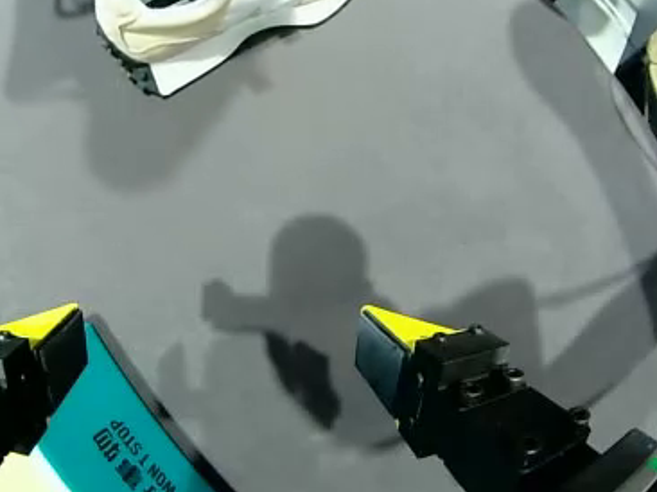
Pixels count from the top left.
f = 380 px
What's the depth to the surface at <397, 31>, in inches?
12.6

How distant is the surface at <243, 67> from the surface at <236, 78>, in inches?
0.5

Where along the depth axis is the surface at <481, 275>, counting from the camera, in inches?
12.1

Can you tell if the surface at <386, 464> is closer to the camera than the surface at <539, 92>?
Yes.

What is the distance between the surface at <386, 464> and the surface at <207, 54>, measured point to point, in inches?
15.1

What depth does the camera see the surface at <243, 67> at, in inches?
11.8

